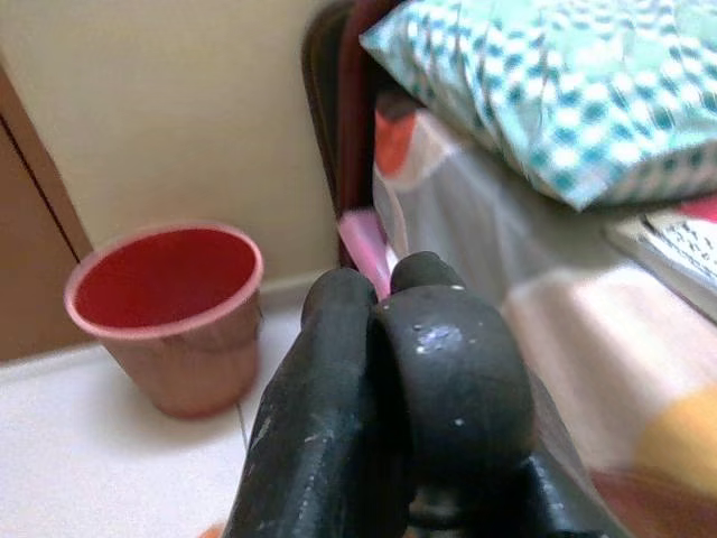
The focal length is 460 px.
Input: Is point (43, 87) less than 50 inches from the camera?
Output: yes
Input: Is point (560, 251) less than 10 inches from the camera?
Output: no
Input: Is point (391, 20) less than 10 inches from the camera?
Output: no
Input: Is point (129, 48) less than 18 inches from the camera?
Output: no
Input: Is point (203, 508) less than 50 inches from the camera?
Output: yes
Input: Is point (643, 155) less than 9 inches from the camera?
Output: no
